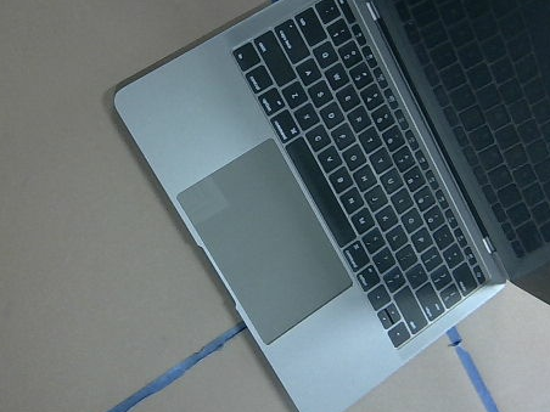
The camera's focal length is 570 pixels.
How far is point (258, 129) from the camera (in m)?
0.427
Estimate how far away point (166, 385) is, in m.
0.421
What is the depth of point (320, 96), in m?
0.438
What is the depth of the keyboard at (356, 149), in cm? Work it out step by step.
True size ≈ 27.5 cm
Opposite edges: (286, 21), (445, 311)
Apparent size = sqrt((445 - 286)^2 + (311 - 21)^2) = 331 px
Distance from the camera = focal length * true size / apparent size = 570 * 27.5 / 331 = 47.4 cm
